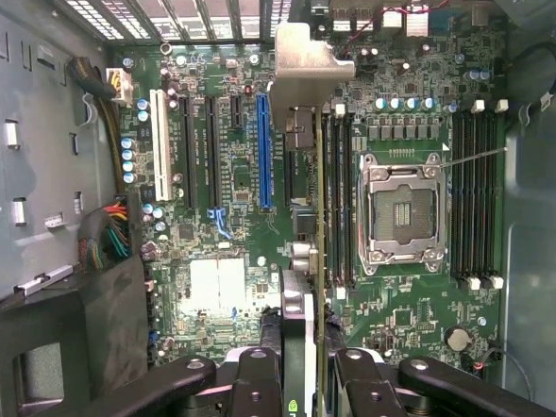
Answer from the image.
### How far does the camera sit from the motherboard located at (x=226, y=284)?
The camera sees the motherboard located at (x=226, y=284) at a depth of 12.2 inches.

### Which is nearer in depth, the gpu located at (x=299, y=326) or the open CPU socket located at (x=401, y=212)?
Depth-wise, of the gpu located at (x=299, y=326) and the open CPU socket located at (x=401, y=212), the nearer is the gpu.

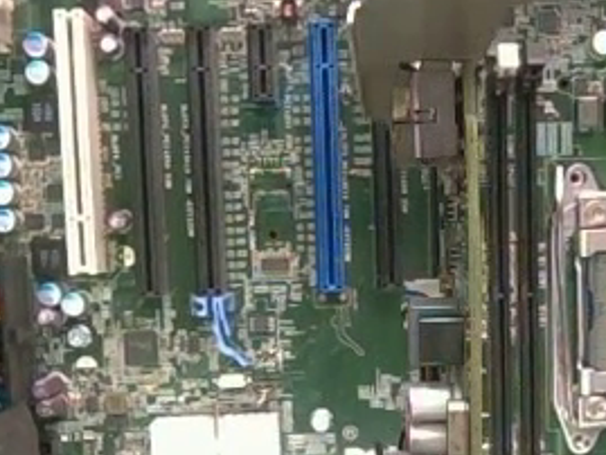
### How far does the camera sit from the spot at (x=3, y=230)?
The camera sees the spot at (x=3, y=230) at a depth of 12.0 inches.

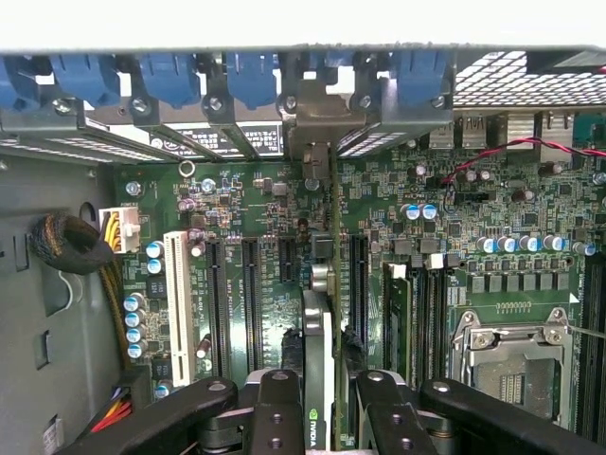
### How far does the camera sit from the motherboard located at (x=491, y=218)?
The camera sees the motherboard located at (x=491, y=218) at a depth of 8.6 inches.

